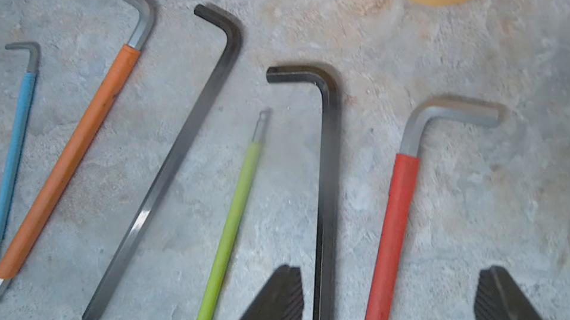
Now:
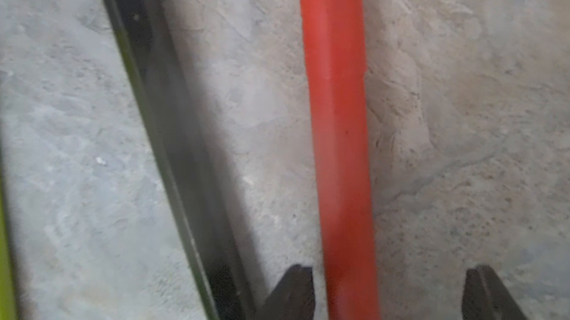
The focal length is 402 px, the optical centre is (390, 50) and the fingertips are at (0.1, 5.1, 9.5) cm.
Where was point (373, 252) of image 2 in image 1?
[394, 282]
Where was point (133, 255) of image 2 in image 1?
[287, 251]
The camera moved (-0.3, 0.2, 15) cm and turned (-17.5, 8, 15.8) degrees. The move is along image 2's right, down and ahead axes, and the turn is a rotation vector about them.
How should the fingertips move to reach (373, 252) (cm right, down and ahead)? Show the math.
Match in image 1: (394, 282)
Lens distortion: small, but non-square pixels can throw off triangulation
Depth by eye ≈ 9.7 cm
Right of the camera ≈ -0.4 cm
Down from the camera ≈ 4.6 cm
Offset = (right, down, depth) - fingertips = (-0.4, 4.6, 9.7) - (0.1, 5.1, 9.5) = (-0.5, -0.5, 0.2) cm
Between the fingers? yes
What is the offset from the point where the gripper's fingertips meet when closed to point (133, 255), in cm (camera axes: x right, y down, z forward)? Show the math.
Match in image 1: (287, 251)
Lens distortion: small
Corrected for the turn = (287, 251) rotated by (17.5, -8, -15.8) degrees = (279, 145)
Shift in x = 279 - 133 = 146 px
Pixels from centre = 279 - 390 = -111 px
Depth = (focal length * move right - pixels from centre * move ahead) / shift = (402 * (-0.3) - (-111) * 15) / 146 = (-120.6 - (-1665)) / 146 = 1544.4 / 146 = 10.6 cm
Right of the camera ≈ -6.8 cm
Down from the camera ≈ 5.0 cm
Offset = (right, down, depth) - fingertips = (-6.8, 5.0, 10.6) - (0.1, 5.1, 9.5) = (-6.9, -0.1, 1.1) cm
Between the fingers? no
